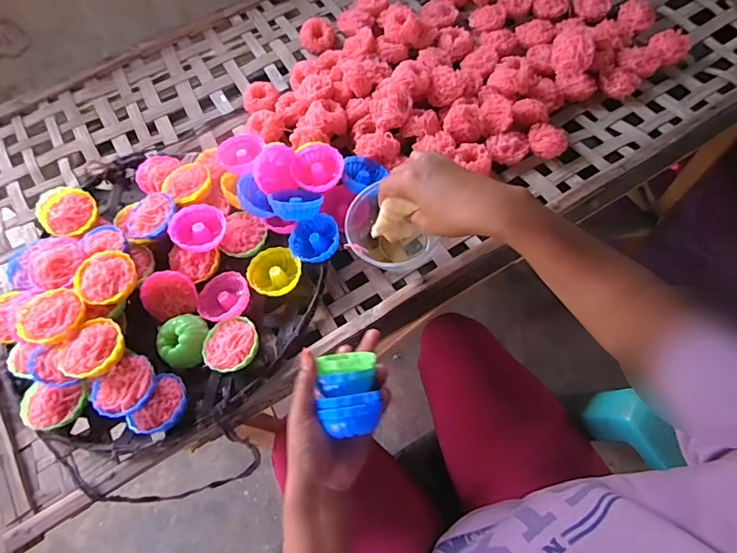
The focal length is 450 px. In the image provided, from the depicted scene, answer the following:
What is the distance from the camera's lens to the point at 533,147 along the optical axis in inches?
22.37

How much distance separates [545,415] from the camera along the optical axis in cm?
55.6

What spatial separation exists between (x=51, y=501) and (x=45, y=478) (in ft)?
0.080

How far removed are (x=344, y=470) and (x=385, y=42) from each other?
0.581 meters

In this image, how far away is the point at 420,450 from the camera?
67.0cm

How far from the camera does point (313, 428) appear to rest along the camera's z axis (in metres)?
0.399

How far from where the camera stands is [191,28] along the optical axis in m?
0.742

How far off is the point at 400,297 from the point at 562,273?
0.181m

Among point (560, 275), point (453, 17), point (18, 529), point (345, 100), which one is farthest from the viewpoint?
point (453, 17)

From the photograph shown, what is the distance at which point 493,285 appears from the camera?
1122 millimetres

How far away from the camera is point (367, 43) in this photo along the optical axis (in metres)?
0.654

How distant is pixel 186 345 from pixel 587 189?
0.506 meters

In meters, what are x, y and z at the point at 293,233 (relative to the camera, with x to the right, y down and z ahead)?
(-0.087, -0.051, 0.533)

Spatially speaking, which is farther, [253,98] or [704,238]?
[704,238]

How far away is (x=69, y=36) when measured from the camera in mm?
820

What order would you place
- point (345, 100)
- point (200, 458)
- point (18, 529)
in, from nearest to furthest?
point (18, 529)
point (345, 100)
point (200, 458)

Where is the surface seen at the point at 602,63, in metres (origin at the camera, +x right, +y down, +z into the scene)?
(0.330, -0.299, 0.611)

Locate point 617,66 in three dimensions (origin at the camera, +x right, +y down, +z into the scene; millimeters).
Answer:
(352, -296, 614)

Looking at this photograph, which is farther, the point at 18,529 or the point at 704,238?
the point at 704,238

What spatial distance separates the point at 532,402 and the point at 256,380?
1.138 feet

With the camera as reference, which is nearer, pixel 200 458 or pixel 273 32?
pixel 273 32

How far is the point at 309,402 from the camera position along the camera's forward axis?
1.316 feet

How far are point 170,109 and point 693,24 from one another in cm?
79.1
